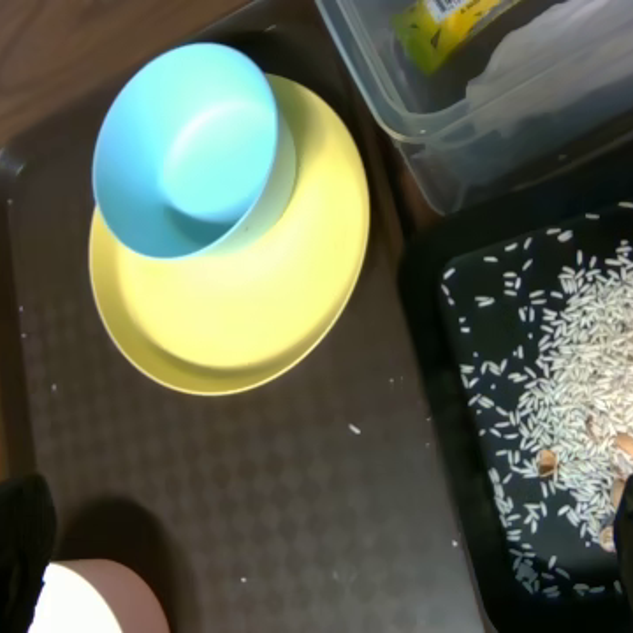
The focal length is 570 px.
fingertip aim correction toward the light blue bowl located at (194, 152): 8.4 cm to the left and 1.6 cm up
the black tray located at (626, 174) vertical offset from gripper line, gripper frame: 2.2 cm up
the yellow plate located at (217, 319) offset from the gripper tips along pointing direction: 22.9 cm
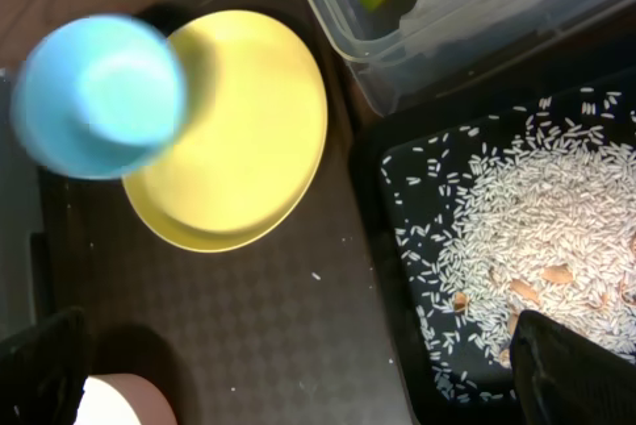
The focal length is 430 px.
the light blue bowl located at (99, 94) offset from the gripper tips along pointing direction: 28.4 cm
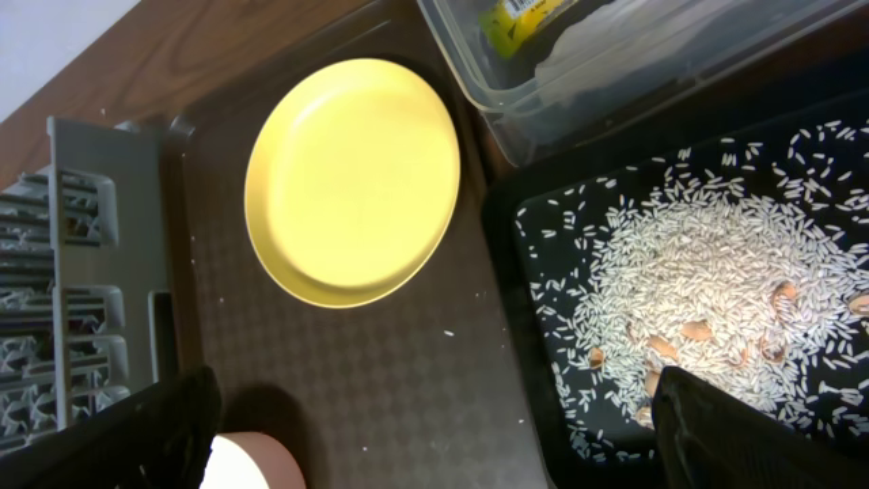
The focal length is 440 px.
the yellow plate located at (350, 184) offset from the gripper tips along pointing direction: 25.3 cm
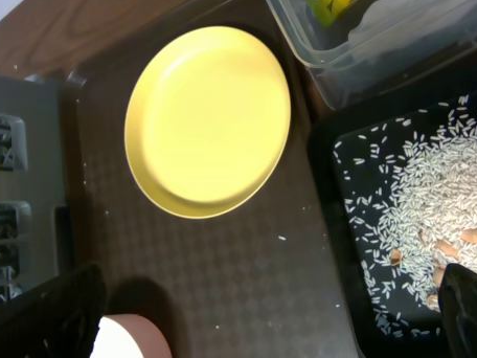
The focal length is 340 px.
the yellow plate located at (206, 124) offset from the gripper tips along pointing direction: 25.2 cm
